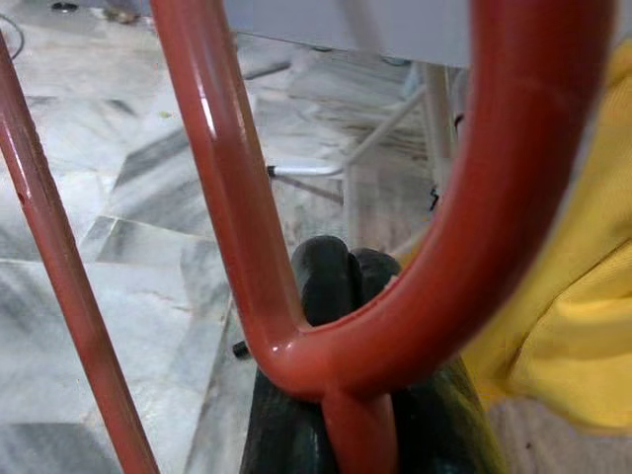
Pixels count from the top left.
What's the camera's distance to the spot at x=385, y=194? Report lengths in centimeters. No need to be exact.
approximately 107 centimeters
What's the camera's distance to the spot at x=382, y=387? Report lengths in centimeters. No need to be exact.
approximately 6 centimeters
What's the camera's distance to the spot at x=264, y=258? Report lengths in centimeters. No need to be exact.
approximately 6 centimeters
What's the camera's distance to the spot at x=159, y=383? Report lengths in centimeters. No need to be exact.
approximately 74 centimeters
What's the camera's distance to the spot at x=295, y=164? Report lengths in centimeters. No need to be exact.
approximately 110 centimeters
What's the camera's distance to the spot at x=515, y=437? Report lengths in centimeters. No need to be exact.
approximately 75 centimeters
